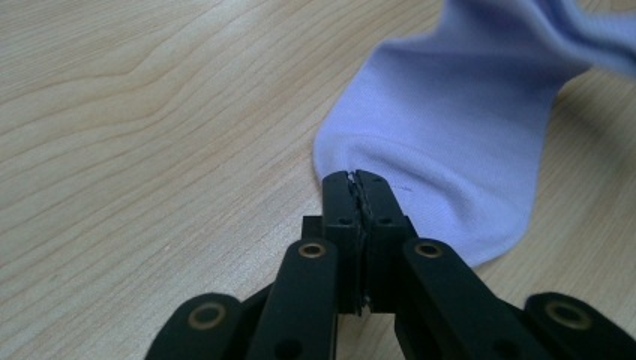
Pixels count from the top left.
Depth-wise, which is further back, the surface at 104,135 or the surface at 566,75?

surface at 566,75

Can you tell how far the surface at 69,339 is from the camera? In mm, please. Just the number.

91

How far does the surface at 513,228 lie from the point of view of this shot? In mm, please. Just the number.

106

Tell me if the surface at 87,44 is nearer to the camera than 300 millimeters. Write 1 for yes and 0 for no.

1

